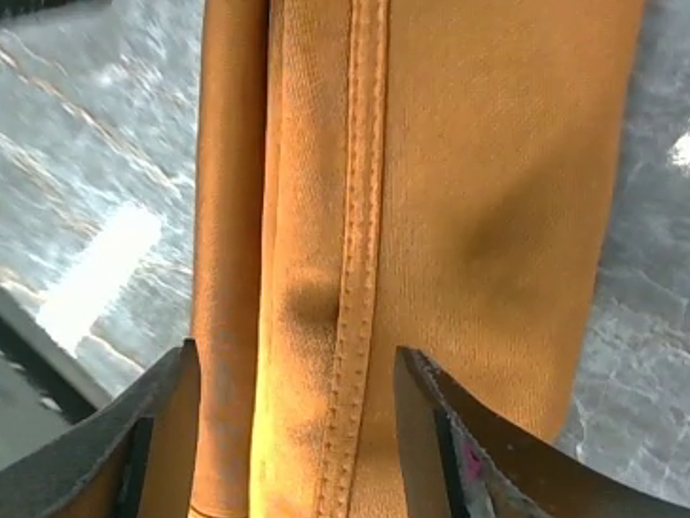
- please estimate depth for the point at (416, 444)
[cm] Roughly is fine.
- It's roughly 12 cm from the lens.
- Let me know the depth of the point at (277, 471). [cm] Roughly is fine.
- It's about 18 cm away.
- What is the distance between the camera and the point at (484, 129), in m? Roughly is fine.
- Approximately 0.15 m.
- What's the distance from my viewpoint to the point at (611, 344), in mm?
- The camera is 171 mm from the point at (611, 344).
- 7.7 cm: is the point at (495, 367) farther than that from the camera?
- yes
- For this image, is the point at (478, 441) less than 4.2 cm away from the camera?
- no
